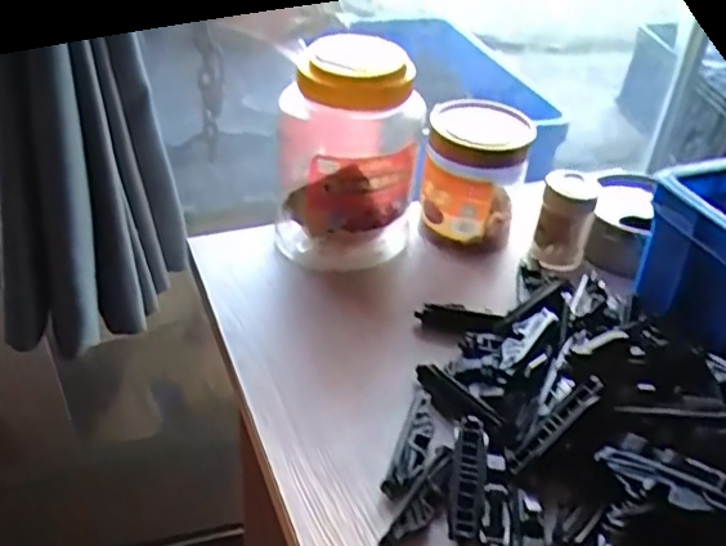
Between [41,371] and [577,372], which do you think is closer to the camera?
[577,372]

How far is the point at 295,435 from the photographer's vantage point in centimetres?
46.9

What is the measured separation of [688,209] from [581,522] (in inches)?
8.64

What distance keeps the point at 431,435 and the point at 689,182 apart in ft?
0.834

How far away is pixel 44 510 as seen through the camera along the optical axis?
1363mm

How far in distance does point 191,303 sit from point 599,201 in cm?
72.3

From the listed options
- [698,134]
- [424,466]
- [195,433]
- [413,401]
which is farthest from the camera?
[195,433]

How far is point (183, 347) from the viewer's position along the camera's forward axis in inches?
49.20

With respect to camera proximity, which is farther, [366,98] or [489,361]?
[366,98]

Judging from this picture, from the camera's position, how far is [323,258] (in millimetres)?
598

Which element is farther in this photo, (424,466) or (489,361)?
(489,361)

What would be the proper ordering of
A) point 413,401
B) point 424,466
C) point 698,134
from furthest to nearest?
1. point 698,134
2. point 413,401
3. point 424,466

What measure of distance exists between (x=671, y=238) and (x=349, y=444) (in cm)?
26.9

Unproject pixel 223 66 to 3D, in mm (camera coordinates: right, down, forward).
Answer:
(-217, -321, 1126)

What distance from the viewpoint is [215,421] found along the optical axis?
1.289 metres

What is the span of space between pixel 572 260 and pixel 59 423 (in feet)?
3.187

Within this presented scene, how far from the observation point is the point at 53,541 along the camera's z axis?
54.47 inches

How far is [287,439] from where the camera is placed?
18.17 inches

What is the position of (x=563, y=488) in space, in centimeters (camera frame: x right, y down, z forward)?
(11.6, 12.5, 42.0)

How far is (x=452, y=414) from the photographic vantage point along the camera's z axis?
1.512 feet

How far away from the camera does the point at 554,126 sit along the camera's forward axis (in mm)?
1221

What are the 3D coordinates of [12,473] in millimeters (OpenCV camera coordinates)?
(-650, 371, 1345)

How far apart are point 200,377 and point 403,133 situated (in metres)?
0.799
